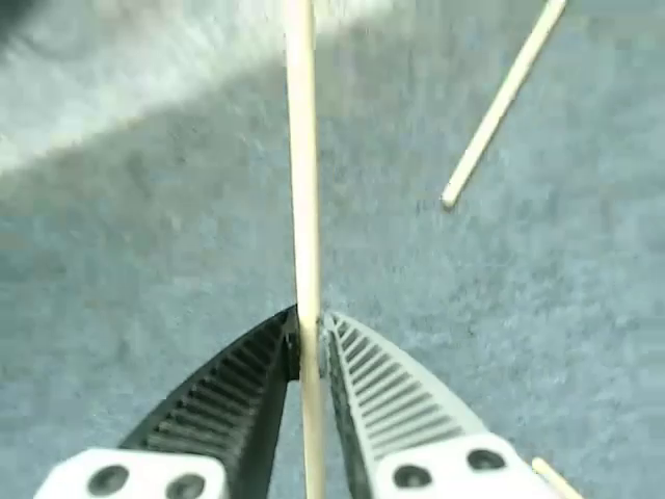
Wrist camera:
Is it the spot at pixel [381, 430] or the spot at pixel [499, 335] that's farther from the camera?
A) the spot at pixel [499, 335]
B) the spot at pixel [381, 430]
A
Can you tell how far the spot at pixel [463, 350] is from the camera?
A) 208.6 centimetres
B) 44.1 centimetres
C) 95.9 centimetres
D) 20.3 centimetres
D
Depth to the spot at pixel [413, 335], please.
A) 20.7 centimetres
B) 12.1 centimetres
A
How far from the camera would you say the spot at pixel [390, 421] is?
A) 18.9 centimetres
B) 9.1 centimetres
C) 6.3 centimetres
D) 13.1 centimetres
B
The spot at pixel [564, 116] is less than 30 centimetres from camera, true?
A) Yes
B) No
A
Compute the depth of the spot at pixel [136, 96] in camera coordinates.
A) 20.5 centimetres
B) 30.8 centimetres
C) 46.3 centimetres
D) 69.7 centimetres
A
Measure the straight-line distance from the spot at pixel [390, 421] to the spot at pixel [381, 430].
0.3 centimetres.
